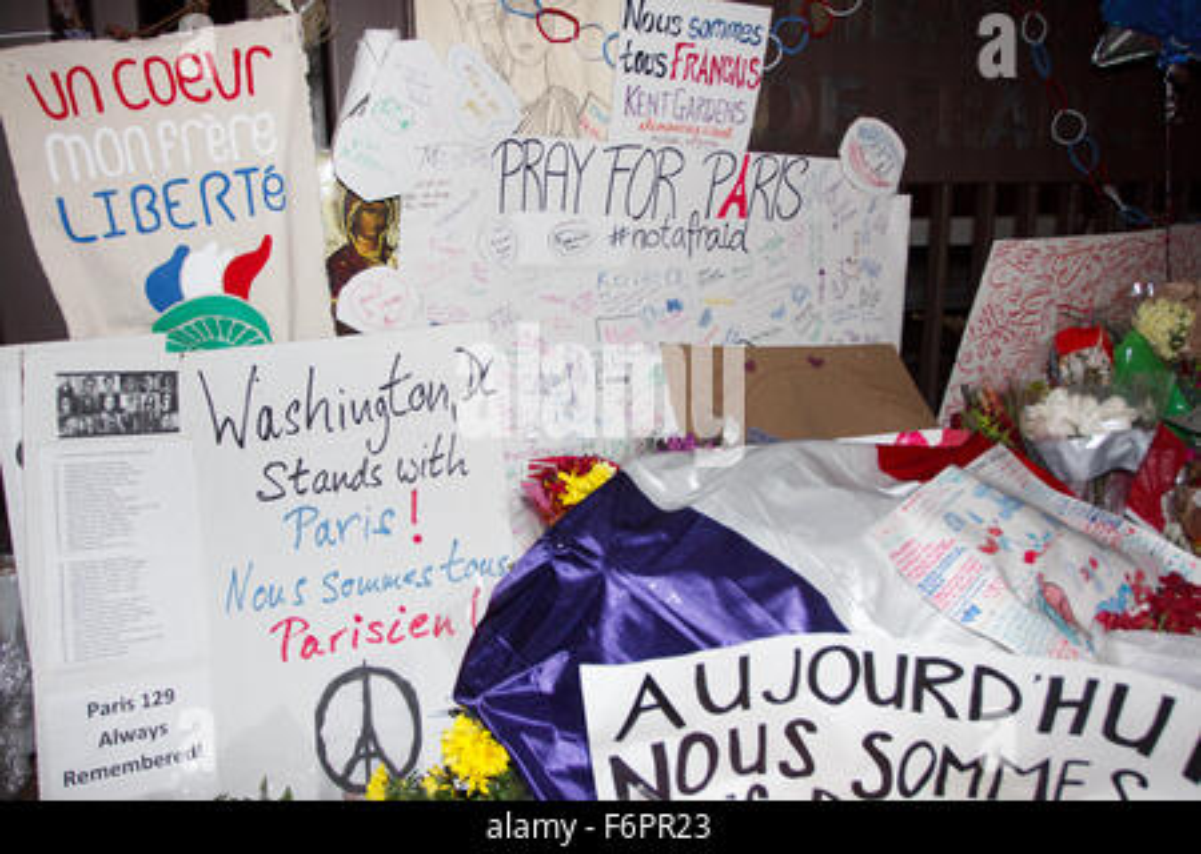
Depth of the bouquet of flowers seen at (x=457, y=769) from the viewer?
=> About 1160mm from the camera.
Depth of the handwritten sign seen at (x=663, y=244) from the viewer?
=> About 1471mm from the camera.
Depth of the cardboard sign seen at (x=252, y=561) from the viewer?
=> About 1248mm from the camera.
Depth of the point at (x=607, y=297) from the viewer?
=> About 1456mm from the camera.
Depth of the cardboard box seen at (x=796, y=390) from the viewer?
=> About 1573mm from the camera.
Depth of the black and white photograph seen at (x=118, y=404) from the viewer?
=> About 1181mm from the camera.
